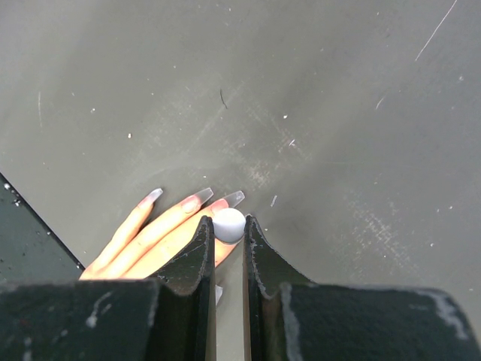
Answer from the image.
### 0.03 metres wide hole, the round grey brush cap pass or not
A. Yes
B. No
A.

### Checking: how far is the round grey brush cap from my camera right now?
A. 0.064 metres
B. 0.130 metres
B.

